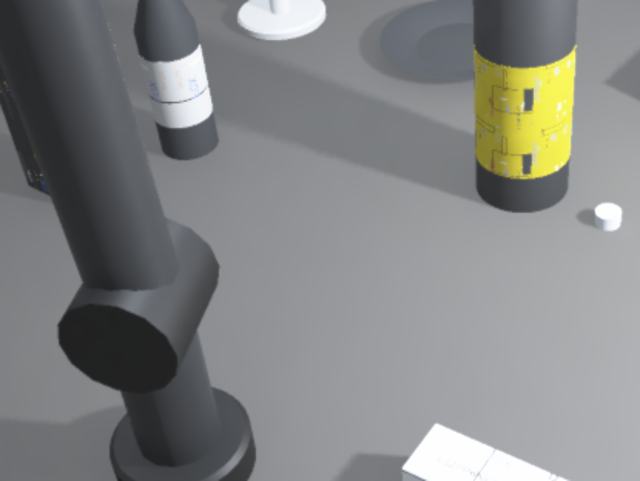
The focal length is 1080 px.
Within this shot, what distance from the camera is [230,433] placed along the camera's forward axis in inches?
30.99

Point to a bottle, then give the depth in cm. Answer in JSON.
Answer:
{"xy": [170, 56], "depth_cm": 104.7}

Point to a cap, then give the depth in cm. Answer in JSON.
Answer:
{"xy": [608, 216], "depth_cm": 96.3}

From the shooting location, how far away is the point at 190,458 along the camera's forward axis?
76.7cm

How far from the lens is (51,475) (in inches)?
32.33

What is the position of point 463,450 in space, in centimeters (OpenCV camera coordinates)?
(9.9, 14.6, 74.6)

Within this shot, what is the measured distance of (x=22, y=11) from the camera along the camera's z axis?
1.795 feet

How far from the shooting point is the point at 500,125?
3.113ft

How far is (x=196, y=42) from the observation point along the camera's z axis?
3.486 ft

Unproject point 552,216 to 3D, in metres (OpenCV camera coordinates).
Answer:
(0.215, -0.022, 0.993)

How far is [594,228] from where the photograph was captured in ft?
3.193

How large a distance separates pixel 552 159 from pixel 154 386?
0.450 m

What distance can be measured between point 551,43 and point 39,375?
0.504 m

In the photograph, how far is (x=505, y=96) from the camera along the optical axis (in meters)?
0.927
